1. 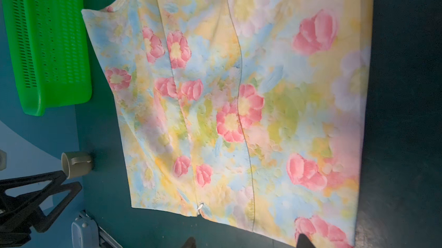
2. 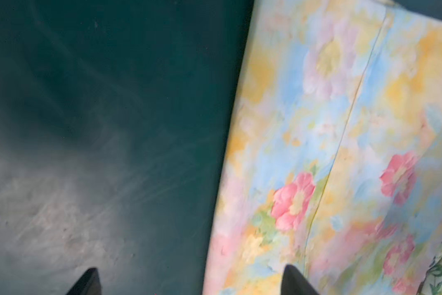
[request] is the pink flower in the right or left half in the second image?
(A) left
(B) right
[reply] B
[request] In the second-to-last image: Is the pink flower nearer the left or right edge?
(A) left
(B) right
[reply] B
